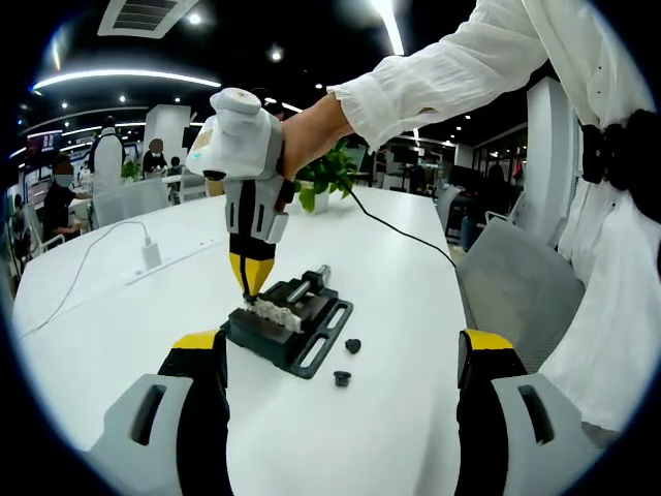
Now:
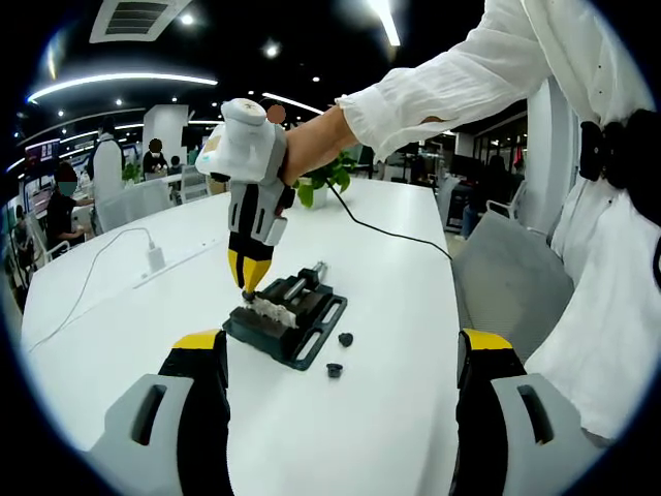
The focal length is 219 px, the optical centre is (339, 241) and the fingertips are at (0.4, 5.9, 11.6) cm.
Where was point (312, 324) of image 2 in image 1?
[316, 330]
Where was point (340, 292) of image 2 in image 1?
[345, 297]
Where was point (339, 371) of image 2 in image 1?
[347, 379]
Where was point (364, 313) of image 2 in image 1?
[370, 319]
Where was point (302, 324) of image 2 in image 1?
[306, 330]
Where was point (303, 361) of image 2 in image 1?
[307, 368]
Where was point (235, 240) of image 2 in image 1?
[236, 241]
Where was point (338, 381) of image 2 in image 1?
[345, 390]
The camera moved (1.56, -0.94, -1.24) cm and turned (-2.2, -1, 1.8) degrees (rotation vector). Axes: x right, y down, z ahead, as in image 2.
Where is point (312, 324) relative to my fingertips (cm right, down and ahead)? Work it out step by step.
In image 1: (316, 330)
Lens distortion: small
Corrected for the turn = (316, 330) rotated by (2.2, 1, -1.8) degrees = (323, 321)
Parallax in x = 323 − 312 = 11 px
Pixels from centre = 323 − 339 = -16 px
Depth = (focal length × move right − pixels from centre × move ahead) / parallax = (219 × 1.56 − (-16) × (-1.24)) / 11 = (341.64 − 19.84) / 11 = 321.8 / 11 = 29.3 cm
Right of the camera ≈ -3.8 cm
Down from the camera ≈ 11.9 cm
Offset = (right, down, depth) − fingertips = (-3.8, 11.9, 29.3) − (0.4, 5.9, 11.6) = (-4.2, 6.0, 17.7) cm
Is that point where the fingertips would close? no
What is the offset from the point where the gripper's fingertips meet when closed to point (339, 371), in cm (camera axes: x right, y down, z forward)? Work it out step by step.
In image 1: (347, 379)
Lens distortion: too large to triangulate
Depth by eye ≈ 21.4 cm
Right of the camera ≈ 0.0 cm
Down from the camera ≈ 14.6 cm
Offset = (right, down, depth) − fingertips = (0.0, 14.6, 21.4) − (0.4, 5.9, 11.6) = (-0.4, 8.7, 9.8) cm
Is that point where the fingertips would close? no
